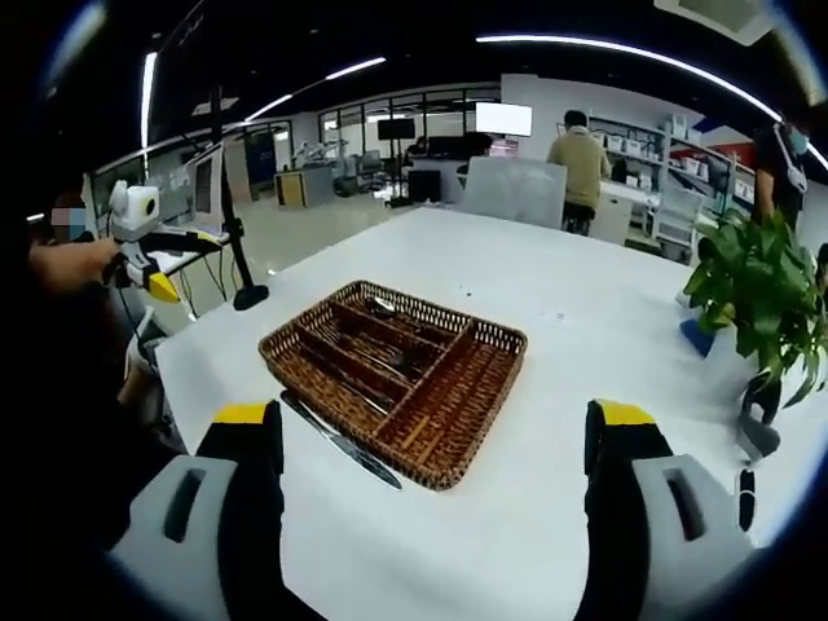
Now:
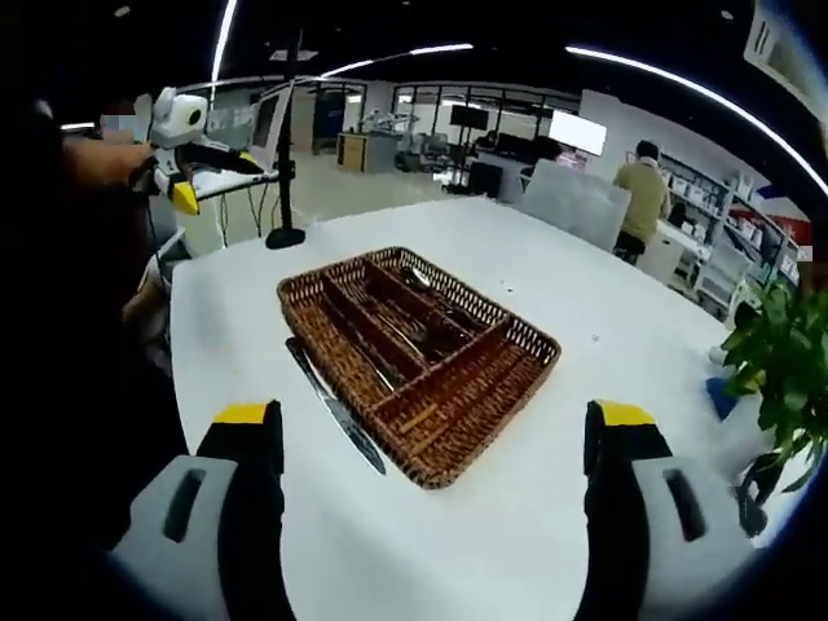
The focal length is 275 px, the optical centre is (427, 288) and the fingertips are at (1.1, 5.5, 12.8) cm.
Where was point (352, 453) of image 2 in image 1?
[366, 477]
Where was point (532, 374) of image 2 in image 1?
[507, 366]
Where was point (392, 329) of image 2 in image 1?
[371, 359]
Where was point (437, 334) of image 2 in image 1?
[412, 354]
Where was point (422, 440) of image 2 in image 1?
[423, 450]
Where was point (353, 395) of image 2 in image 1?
[354, 427]
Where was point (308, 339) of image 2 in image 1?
[300, 389]
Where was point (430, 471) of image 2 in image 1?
[437, 474]
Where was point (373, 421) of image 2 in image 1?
[377, 445]
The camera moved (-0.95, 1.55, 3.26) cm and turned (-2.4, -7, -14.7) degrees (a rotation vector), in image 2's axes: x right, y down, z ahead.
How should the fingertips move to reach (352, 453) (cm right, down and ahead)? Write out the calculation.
Match in image 1: (366, 477)
Lens distortion: too large to triangulate
Estimated depth ≈ 23.3 cm
Right of the camera ≈ -7.6 cm
Down from the camera ≈ 16.7 cm
Offset = (right, down, depth) - fingertips = (-7.6, 16.7, 23.3) - (1.1, 5.5, 12.8) = (-8.7, 11.2, 10.5) cm
Would closing now pinch that exact spot? no
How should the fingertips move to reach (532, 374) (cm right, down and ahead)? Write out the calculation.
Match in image 1: (507, 366)
Lens distortion: too large to triangulate
Estimated depth ≈ 34.4 cm
Right of the camera ≈ 14.4 cm
Down from the camera ≈ 11.8 cm
Offset = (right, down, depth) - fingertips = (14.4, 11.8, 34.4) - (1.1, 5.5, 12.8) = (13.3, 6.3, 21.6) cm
Would closing now pinch that exact spot? no
